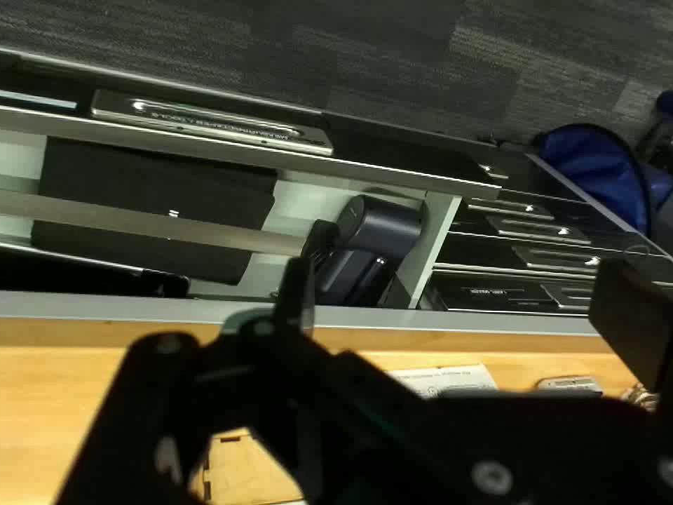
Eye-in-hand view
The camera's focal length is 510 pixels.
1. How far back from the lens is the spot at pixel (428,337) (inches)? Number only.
25.2
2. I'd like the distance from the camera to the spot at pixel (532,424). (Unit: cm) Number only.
8.6
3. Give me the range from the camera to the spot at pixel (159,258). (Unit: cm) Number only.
56.6
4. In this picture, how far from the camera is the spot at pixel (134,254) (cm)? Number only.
55.6
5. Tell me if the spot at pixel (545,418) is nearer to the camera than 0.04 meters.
no
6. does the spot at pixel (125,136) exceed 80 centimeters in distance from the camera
no
